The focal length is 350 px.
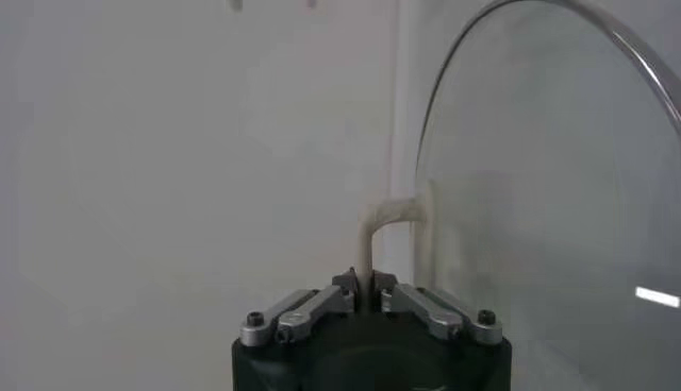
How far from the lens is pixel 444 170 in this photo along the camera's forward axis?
34.5 cm

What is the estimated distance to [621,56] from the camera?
14.9cm

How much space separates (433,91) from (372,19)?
0.809 feet

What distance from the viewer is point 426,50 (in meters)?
0.412

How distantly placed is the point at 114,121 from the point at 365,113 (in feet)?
1.310

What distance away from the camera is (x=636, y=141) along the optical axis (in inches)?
5.51

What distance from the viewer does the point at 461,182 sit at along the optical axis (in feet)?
1.002

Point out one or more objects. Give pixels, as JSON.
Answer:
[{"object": "glass", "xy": [554, 190]}]

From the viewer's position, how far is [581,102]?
0.557ft

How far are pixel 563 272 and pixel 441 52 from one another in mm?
267

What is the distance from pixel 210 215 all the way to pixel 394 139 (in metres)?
0.325

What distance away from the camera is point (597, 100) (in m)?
0.160

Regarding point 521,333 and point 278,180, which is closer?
point 521,333

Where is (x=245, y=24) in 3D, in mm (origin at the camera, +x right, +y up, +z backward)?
(-154, 273, -552)

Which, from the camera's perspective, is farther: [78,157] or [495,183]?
[78,157]

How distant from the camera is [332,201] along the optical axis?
0.584 metres

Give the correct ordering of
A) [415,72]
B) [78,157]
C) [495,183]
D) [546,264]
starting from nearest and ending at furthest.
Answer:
[546,264] → [495,183] → [415,72] → [78,157]

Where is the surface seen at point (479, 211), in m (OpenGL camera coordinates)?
(0.106, -0.012, -0.270)
